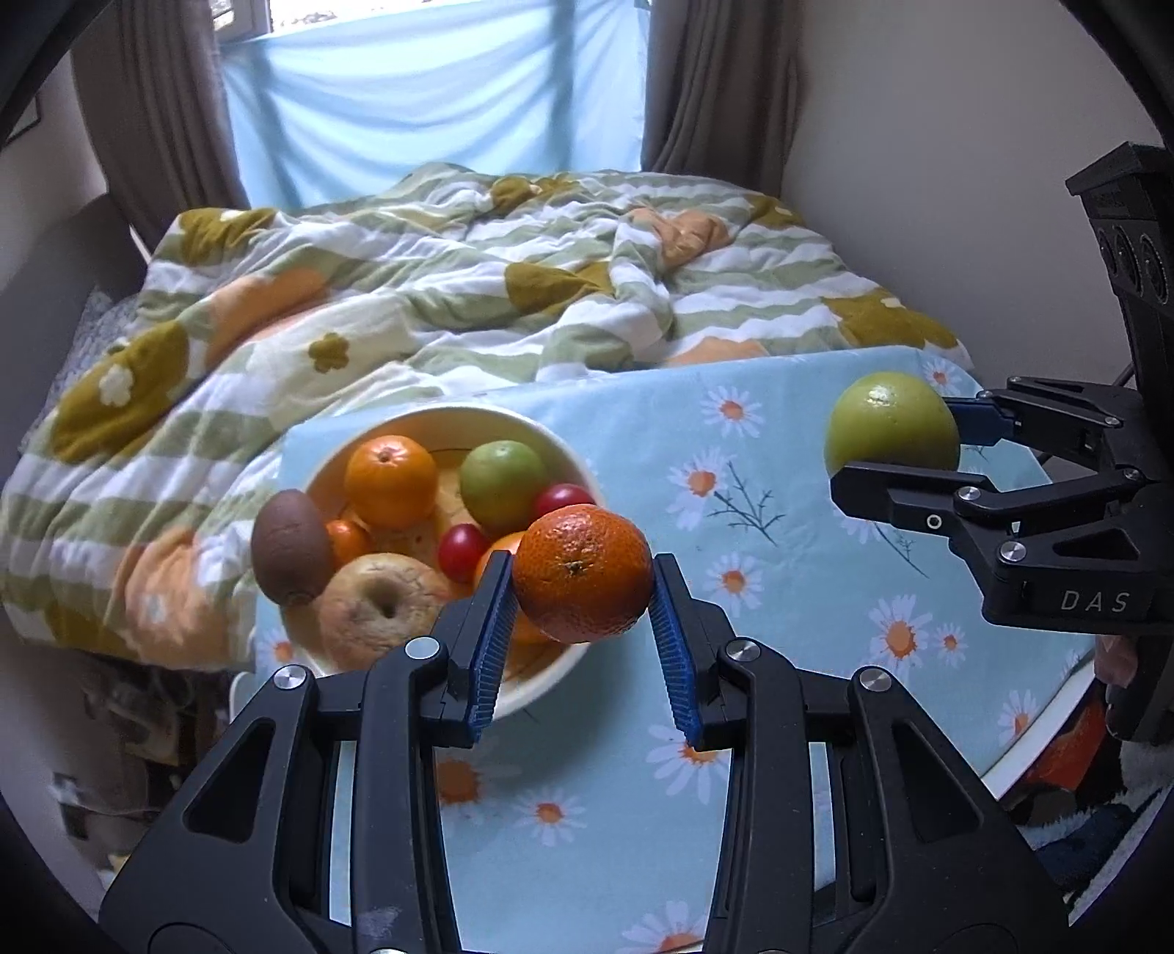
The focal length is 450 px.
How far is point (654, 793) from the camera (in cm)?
18.2
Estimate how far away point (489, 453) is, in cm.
24.4
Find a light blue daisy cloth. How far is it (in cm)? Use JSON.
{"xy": [771, 478], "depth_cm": 30.2}
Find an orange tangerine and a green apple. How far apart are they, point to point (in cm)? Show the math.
Orange tangerine: pixel (582, 573), depth ≈ 9.9 cm
Green apple: pixel (503, 478), depth ≈ 23.8 cm
Gap across the image ≈ 4.4 cm
Depth gap = 23.8 - 9.9 = 13.9 cm
Straight-line distance = sqrt(gap across the image^2 + depth gap^2) = sqrt(4.4^2 + 13.9^2) = 14.6 cm
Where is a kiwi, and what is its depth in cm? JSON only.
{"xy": [290, 547], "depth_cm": 19.0}
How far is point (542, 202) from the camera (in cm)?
93.5
